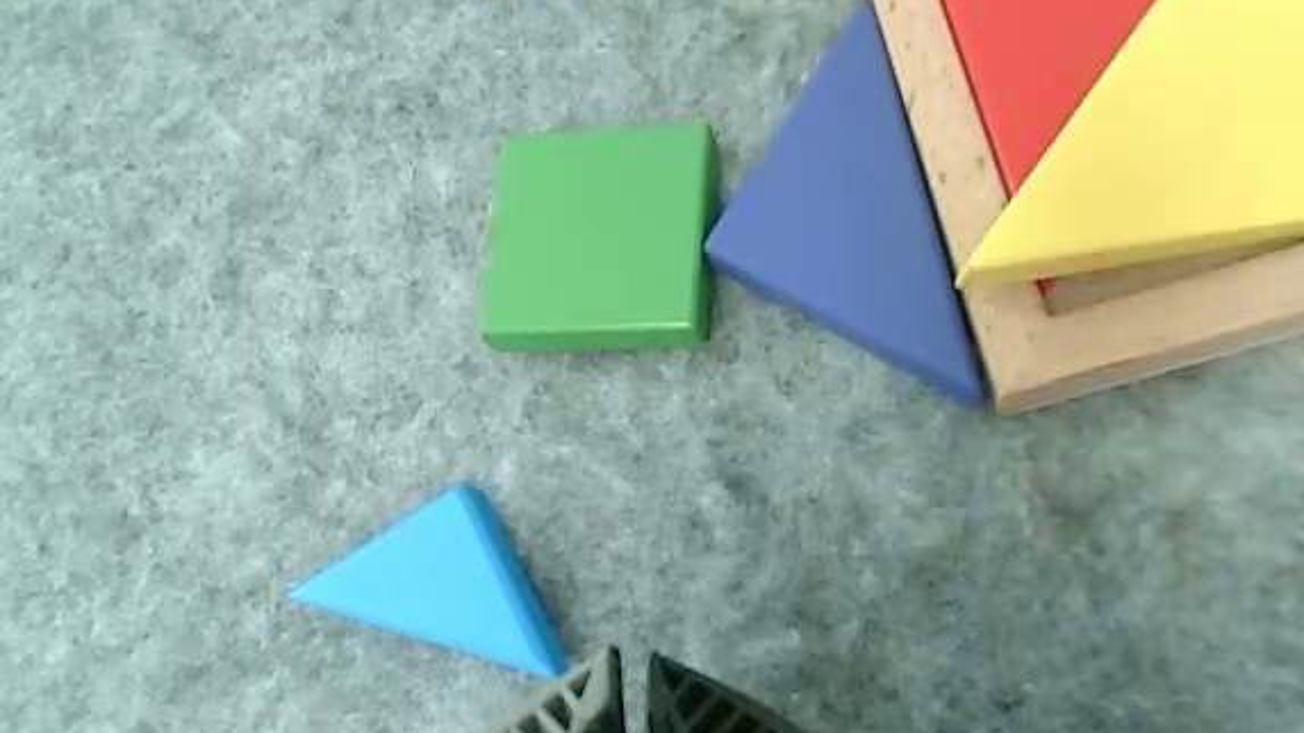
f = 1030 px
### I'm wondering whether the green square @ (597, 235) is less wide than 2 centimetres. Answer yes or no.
no

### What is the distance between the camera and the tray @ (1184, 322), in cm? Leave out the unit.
14.7

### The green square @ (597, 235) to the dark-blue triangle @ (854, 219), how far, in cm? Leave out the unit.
4.3

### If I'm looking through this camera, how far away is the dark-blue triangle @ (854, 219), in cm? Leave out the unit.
16.4

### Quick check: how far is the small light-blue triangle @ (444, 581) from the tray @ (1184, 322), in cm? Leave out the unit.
12.0

